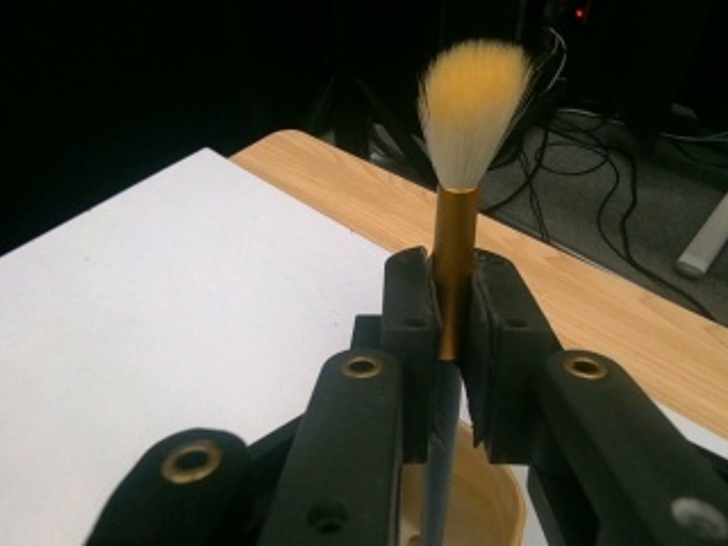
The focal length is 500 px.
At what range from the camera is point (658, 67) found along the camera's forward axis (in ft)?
4.265

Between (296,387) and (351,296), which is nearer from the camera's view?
(296,387)

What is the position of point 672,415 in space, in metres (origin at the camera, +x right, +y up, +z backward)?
(0.172, -0.080, -0.262)

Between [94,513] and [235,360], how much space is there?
0.347 feet

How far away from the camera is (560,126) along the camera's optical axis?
1753 millimetres

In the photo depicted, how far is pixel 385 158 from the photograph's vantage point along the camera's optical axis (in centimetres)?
158.0

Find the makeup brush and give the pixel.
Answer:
(456, 228)

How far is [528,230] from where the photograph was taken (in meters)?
1.393

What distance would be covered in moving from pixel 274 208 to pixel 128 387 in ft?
0.596

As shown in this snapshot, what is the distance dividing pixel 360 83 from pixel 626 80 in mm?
821

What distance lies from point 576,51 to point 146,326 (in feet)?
5.762

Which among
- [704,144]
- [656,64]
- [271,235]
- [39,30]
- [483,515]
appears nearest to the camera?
[483,515]

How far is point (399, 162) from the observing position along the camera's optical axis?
5.106 feet

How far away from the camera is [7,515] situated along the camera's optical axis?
0.268 m

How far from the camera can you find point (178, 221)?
1.393 feet

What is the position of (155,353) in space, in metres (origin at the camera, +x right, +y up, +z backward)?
(-0.134, -0.052, -0.331)

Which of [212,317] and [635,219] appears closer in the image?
[212,317]

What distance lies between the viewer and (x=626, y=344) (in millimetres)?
320
